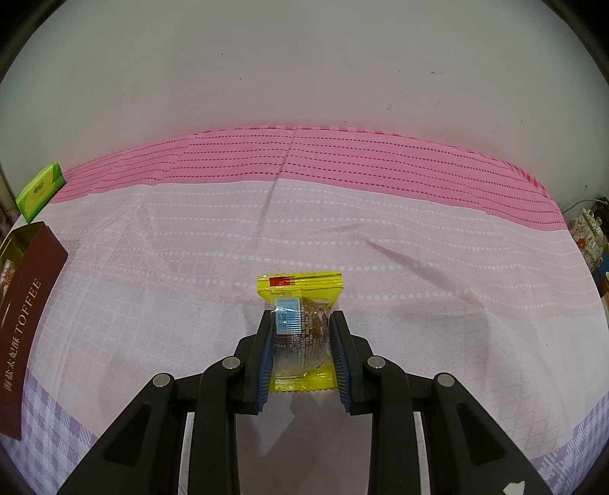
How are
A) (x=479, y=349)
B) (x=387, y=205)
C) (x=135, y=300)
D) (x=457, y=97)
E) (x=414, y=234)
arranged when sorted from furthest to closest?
(x=457, y=97), (x=387, y=205), (x=414, y=234), (x=135, y=300), (x=479, y=349)

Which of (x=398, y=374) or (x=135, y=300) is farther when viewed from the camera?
(x=135, y=300)

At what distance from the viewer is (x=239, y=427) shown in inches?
3.51

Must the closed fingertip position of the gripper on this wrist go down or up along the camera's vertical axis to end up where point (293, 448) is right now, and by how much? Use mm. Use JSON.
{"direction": "down", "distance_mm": 52}

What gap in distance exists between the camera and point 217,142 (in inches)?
11.07

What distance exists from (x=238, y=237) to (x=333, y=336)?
105mm

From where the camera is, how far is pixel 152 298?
0.135 meters

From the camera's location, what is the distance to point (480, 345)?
11.0 cm

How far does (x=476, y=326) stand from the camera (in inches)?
4.69

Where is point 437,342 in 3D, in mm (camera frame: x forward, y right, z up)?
(115, 79, -49)

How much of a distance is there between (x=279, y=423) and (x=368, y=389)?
54 mm

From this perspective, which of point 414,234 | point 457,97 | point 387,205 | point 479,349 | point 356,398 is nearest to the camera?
point 356,398

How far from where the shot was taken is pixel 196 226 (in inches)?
6.97

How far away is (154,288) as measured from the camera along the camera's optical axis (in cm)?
14.0

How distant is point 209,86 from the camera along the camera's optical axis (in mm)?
257

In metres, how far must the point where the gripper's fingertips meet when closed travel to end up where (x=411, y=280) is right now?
0.076

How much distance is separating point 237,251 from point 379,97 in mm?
284

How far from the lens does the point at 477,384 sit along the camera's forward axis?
9.5 centimetres

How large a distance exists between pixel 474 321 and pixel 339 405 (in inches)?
4.08

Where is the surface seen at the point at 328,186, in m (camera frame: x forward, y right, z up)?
(0.210, 0.024, 0.068)

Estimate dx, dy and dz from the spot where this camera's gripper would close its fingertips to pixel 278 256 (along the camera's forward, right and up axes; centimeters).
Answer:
(2.8, -1.7, 3.8)

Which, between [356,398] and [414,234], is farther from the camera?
[414,234]

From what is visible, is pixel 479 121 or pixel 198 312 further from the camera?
pixel 479 121

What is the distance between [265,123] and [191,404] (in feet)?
1.139

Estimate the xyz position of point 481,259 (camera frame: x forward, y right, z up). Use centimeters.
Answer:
(15.7, 15.2, 0.0)

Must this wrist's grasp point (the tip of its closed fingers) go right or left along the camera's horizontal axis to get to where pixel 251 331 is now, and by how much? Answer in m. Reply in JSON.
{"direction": "left", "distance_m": 0.029}

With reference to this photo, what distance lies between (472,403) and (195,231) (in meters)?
0.199
